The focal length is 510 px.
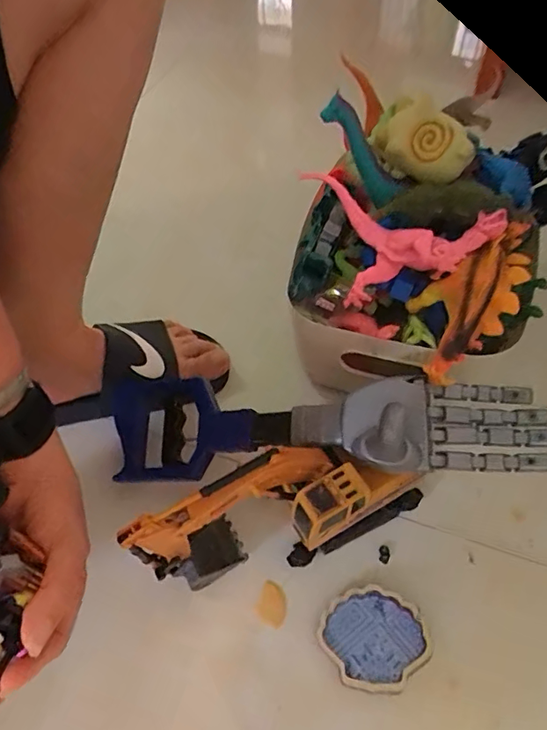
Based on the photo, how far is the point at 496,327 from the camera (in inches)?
14.47

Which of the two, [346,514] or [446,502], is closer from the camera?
[346,514]

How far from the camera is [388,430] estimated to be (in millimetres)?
319

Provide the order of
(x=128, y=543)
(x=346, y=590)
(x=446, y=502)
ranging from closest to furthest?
(x=128, y=543)
(x=346, y=590)
(x=446, y=502)

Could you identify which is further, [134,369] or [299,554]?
[134,369]

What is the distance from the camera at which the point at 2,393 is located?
31.7 centimetres

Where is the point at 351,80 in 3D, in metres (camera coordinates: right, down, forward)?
(0.080, -0.293, 0.528)

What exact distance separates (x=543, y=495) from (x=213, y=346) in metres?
0.332

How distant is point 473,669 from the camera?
1.197ft

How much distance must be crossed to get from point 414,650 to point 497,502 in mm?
143

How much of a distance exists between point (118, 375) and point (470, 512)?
0.338m

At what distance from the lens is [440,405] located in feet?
1.201

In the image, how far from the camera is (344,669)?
1.196ft

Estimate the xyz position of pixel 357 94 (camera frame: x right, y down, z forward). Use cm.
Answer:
(9.0, -29.0, 54.9)

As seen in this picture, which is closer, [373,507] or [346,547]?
[373,507]

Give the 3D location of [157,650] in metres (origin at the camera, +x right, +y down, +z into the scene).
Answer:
(-0.086, 0.212, 0.381)

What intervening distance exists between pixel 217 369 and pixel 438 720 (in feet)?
1.088

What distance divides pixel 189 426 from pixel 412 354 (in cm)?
19.4

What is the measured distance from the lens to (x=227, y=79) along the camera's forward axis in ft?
2.998

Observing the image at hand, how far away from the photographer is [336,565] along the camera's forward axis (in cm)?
41.2

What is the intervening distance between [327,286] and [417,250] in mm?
80

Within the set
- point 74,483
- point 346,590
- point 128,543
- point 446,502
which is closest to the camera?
point 128,543

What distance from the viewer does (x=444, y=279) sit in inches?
15.57
